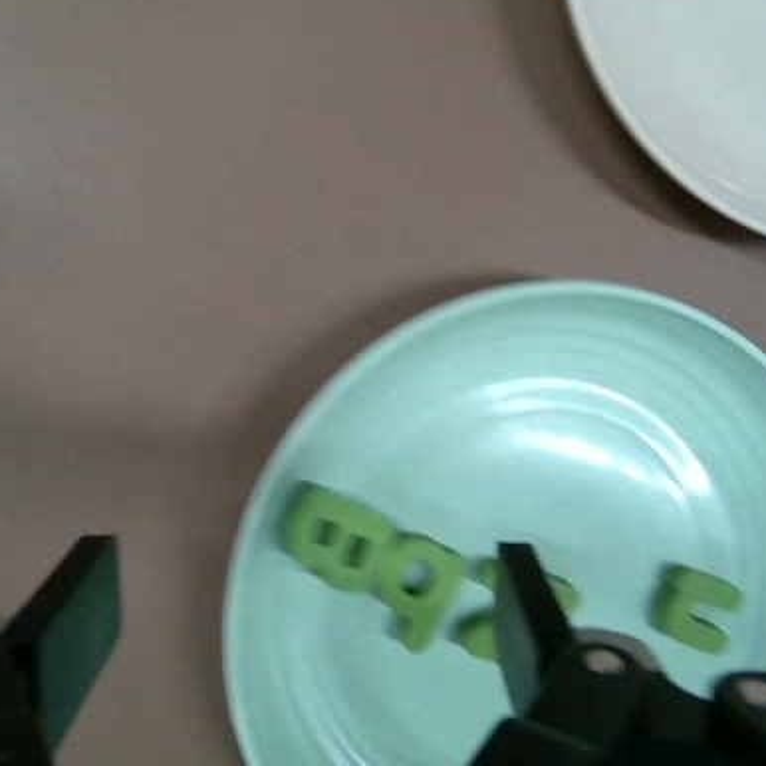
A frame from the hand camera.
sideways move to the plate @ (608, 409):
Right: 3.6 inches.
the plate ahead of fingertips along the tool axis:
3.3 inches.
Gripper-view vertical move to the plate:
Up.
